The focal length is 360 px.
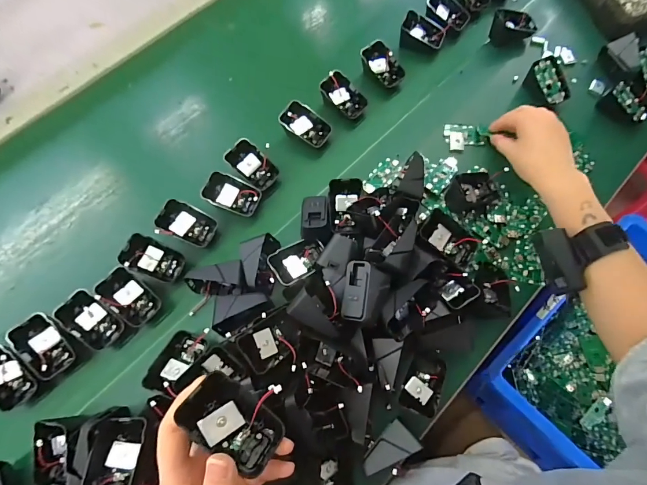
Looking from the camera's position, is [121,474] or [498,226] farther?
[498,226]

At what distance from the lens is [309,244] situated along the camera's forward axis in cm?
46.6

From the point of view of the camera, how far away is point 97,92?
2.002 feet

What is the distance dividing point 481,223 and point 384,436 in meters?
0.288

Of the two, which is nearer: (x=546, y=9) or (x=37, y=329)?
(x=37, y=329)

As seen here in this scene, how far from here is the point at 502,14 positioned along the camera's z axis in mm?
552

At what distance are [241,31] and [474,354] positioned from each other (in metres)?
0.636

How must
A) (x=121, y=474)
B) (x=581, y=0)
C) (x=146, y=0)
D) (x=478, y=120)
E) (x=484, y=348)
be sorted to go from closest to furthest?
(x=121, y=474)
(x=484, y=348)
(x=478, y=120)
(x=581, y=0)
(x=146, y=0)

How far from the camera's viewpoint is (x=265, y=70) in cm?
68.0

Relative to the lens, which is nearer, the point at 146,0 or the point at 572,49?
the point at 572,49

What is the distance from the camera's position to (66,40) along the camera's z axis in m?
0.689

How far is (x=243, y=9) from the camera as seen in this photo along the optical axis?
647mm

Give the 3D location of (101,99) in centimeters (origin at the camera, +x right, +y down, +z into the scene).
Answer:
(-34.3, -22.4, 61.6)

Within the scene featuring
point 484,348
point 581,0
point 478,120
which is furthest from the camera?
point 581,0

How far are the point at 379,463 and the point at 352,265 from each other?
0.202 metres

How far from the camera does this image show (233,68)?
2.202ft

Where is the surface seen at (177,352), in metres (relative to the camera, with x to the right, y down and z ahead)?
(-0.163, 0.127, 0.428)

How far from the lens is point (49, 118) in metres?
0.598

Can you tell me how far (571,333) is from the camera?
608 mm

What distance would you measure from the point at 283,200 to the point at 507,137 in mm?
318

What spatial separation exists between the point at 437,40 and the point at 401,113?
146 millimetres

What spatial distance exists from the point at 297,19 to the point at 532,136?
46.9cm

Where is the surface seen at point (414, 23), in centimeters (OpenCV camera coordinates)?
(14.8, -34.8, 58.0)
